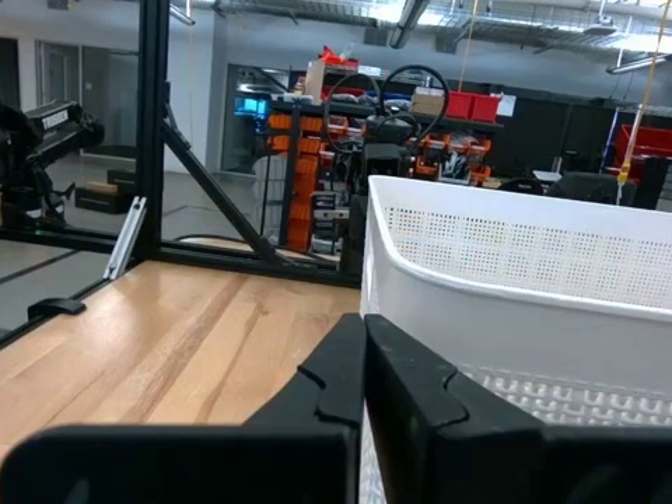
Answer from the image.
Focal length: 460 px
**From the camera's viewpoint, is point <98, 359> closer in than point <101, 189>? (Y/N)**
Y

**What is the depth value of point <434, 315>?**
about 126 mm

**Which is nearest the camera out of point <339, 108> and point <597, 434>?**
point <597, 434>

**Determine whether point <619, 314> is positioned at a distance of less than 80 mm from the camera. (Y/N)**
N

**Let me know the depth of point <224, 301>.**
about 645 mm

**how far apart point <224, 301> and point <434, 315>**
about 555 mm

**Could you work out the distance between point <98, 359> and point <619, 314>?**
about 471 mm

